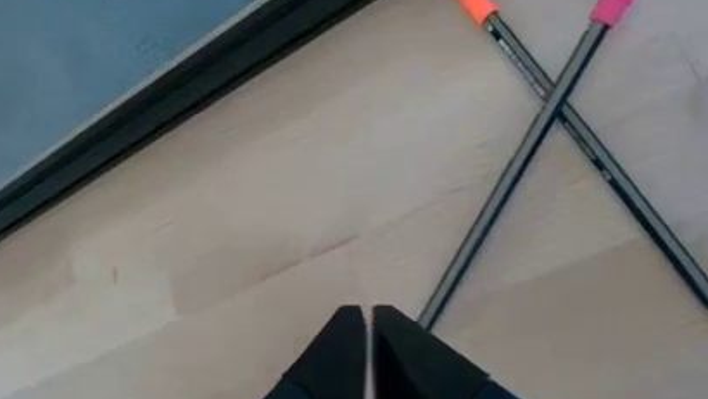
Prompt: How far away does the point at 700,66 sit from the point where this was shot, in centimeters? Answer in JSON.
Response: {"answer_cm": 22.0}

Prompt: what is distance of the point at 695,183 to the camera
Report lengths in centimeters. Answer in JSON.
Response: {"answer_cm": 21.9}

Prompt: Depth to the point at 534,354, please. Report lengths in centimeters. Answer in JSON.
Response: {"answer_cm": 23.7}

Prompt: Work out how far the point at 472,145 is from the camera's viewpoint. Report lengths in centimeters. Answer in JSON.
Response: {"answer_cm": 25.0}

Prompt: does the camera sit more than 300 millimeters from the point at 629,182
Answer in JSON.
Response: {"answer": false}

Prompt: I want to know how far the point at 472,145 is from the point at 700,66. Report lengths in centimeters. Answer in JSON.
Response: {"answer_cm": 8.8}

